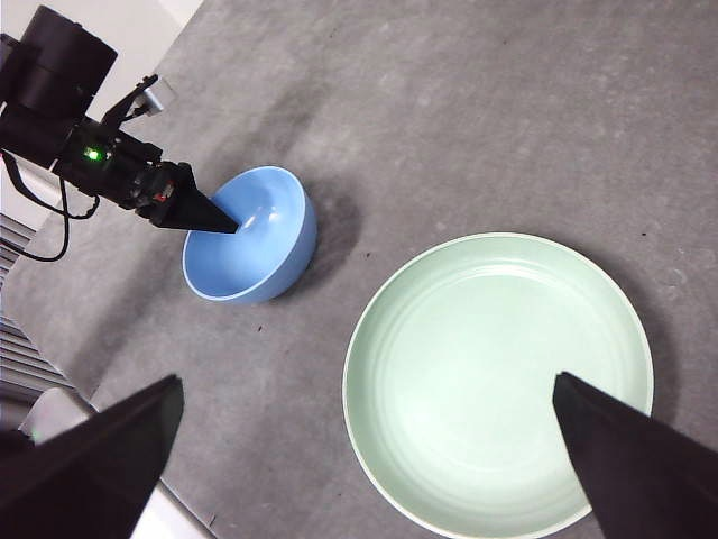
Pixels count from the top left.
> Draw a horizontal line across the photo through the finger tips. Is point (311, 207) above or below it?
above
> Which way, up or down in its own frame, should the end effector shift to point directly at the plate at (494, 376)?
down
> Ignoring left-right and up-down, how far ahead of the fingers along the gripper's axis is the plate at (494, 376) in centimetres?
18.8 cm
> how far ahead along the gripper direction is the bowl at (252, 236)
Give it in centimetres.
37.6 cm
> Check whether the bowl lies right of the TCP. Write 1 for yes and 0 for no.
0
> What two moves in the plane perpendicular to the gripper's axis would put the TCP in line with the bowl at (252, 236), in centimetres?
left 11.4 cm and down 8.0 cm
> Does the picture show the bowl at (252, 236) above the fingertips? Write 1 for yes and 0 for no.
1
